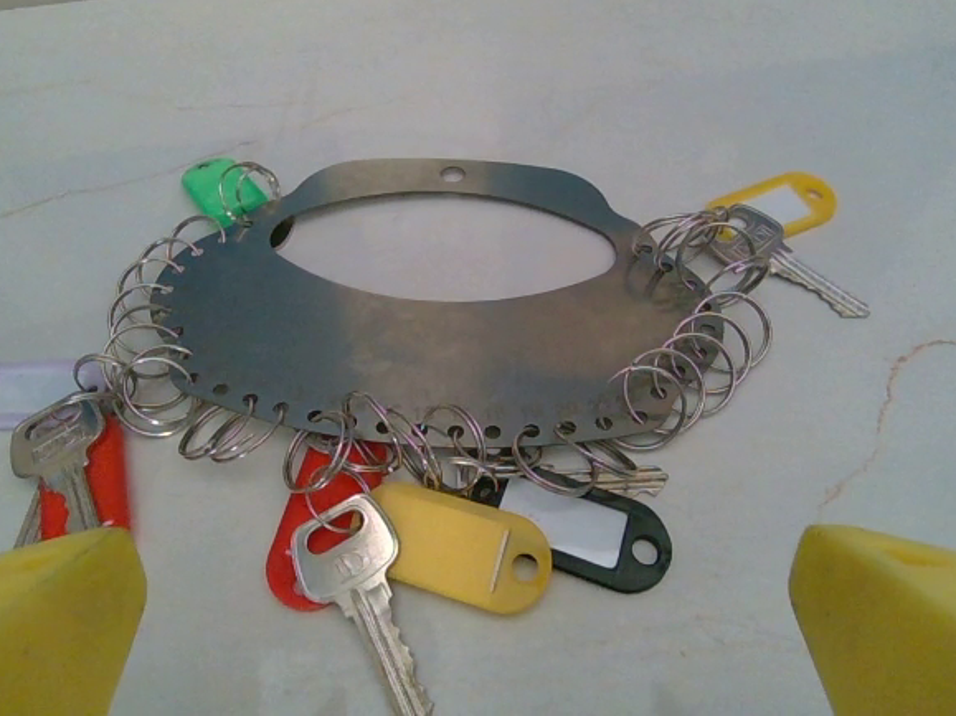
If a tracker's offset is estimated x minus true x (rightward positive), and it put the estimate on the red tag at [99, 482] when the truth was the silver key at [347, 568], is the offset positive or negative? Negative.
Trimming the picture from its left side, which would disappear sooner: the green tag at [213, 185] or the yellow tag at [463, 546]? The green tag.
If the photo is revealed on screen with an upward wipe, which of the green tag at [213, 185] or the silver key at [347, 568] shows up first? The silver key.
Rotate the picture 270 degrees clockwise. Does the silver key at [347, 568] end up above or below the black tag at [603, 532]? Below.
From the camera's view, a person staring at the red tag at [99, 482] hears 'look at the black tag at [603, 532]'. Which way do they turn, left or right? Right.
